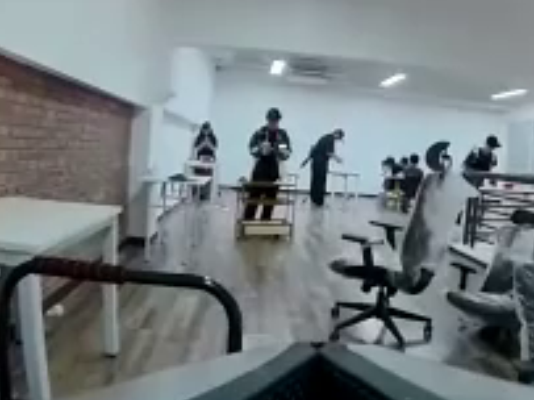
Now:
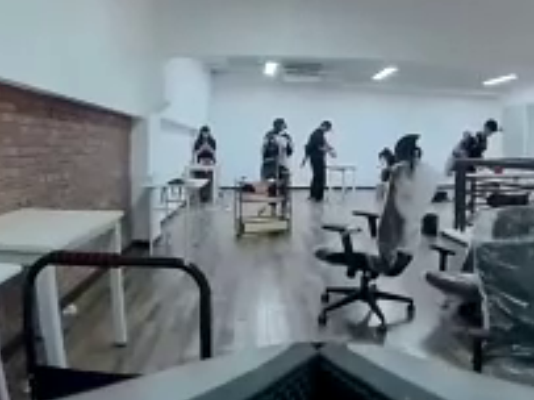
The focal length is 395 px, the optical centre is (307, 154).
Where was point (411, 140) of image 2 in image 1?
[440, 148]
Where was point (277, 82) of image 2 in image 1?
[282, 82]
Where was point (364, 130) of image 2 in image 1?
[368, 136]
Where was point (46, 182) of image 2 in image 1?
[37, 169]
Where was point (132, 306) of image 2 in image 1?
[125, 310]
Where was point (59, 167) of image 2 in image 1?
[52, 153]
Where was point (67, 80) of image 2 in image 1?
[68, 57]
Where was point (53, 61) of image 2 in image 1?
[55, 34]
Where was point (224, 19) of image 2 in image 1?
[239, 9]
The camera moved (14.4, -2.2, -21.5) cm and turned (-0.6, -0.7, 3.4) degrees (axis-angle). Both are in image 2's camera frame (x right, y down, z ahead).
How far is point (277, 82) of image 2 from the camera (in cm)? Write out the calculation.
Same point in image 1: (282, 82)
Lens distortion: small
Corrected for the turn = (282, 82) rotated by (0.6, 0.7, -3.4) degrees = (282, 79)
Parallax in x = 282 - 277 = 5 px, too small to triangulate
Estimated depth ~ 539.3 cm
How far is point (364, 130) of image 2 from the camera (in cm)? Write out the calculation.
Same point in image 1: (368, 136)
Lens distortion: small
Corrected for the turn = (368, 136) rotated by (0.6, 0.7, -3.4) degrees = (372, 128)
Parallax in x = 372 - 364 = 8 px, too small to triangulate
Estimated depth ~ 546.0 cm
